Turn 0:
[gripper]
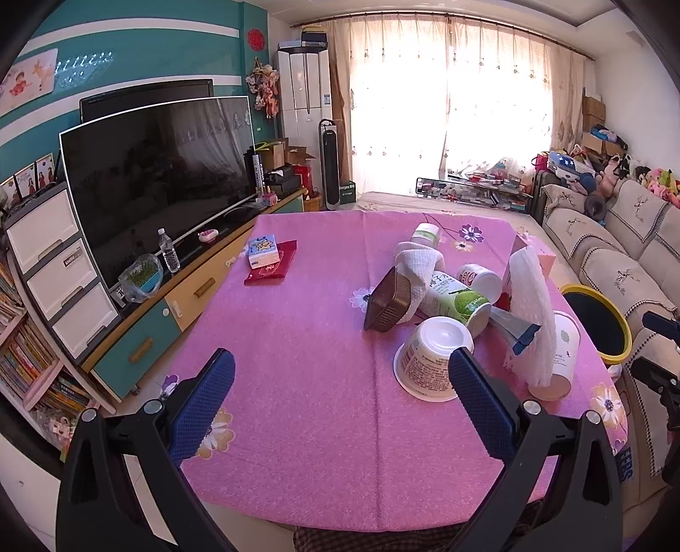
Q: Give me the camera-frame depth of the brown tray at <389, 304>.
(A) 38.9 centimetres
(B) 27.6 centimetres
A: (B)
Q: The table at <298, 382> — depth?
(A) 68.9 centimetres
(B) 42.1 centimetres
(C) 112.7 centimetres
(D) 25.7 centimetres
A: (D)
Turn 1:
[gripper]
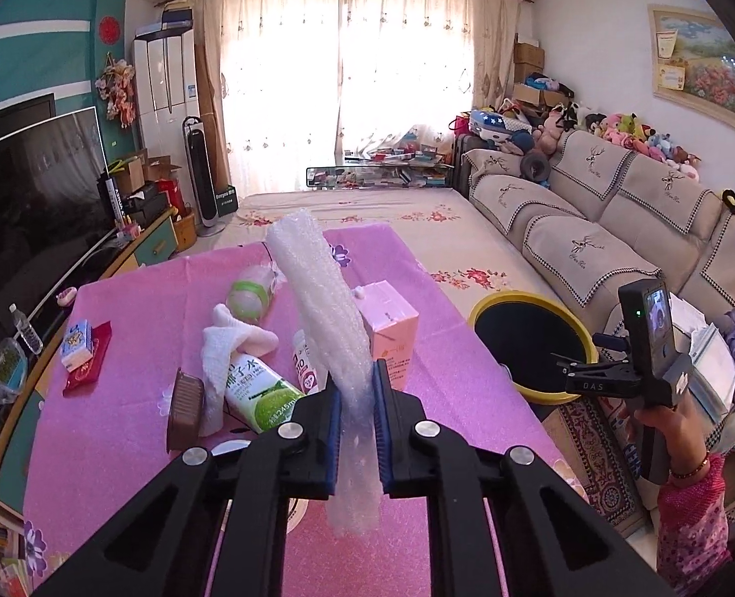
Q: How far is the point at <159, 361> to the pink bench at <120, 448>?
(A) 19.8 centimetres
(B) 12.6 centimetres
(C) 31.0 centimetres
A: (B)
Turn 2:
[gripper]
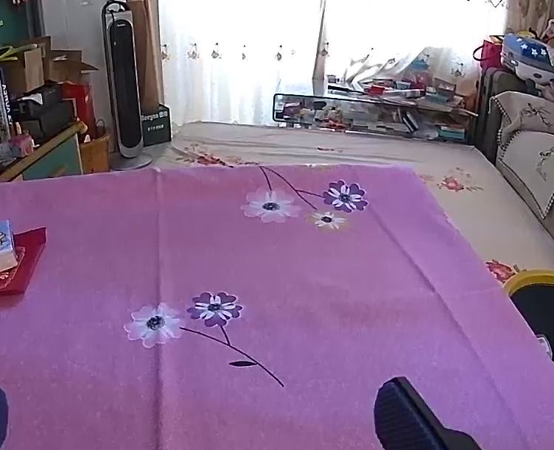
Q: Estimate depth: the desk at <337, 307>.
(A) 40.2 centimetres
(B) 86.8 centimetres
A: (A)
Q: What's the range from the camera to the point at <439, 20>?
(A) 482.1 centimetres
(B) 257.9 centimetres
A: (B)
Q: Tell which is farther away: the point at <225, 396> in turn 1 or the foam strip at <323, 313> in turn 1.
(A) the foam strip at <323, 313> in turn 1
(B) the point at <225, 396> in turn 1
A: (B)
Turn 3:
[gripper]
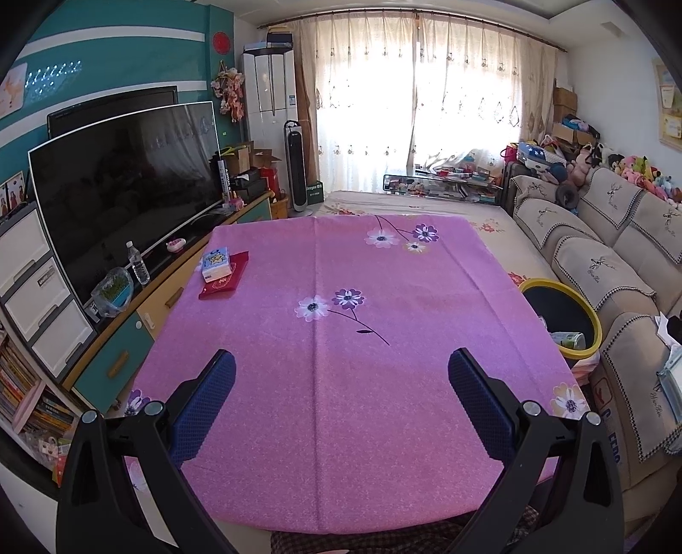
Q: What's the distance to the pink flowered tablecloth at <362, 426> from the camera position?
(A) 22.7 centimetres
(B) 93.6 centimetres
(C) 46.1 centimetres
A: (A)
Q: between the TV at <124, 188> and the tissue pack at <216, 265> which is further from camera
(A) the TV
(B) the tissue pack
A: (A)
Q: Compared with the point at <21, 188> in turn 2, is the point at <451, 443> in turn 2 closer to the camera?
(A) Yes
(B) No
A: (A)
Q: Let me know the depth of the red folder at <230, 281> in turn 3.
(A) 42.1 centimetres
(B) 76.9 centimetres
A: (A)
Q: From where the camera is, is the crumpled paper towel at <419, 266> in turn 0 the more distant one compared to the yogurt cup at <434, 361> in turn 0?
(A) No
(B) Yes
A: (B)
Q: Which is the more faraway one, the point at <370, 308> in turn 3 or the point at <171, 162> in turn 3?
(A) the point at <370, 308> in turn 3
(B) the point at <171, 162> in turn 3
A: (B)
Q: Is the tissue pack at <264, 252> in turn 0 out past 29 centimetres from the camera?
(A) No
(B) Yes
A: (B)
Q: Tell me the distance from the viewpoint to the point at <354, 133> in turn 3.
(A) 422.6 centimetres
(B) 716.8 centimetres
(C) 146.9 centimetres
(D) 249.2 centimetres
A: (D)
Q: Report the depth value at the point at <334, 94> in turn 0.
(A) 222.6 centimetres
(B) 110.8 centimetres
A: (A)
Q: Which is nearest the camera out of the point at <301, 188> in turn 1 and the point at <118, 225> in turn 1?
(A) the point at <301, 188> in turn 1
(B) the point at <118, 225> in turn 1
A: (B)
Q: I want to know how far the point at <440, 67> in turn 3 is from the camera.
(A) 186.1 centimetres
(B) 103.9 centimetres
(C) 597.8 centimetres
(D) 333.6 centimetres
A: (A)
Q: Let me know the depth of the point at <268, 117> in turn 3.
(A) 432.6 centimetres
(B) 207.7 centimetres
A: (B)
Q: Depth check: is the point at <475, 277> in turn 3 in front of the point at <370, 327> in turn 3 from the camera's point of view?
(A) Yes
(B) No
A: (B)
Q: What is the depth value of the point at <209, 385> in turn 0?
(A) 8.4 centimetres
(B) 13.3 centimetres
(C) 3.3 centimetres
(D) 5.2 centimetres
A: (A)
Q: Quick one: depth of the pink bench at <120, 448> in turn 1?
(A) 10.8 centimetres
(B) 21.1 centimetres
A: (B)
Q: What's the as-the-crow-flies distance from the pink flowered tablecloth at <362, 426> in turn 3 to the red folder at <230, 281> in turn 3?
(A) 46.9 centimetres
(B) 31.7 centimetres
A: (B)
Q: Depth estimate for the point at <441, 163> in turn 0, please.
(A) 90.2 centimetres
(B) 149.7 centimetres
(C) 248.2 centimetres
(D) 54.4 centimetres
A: (C)
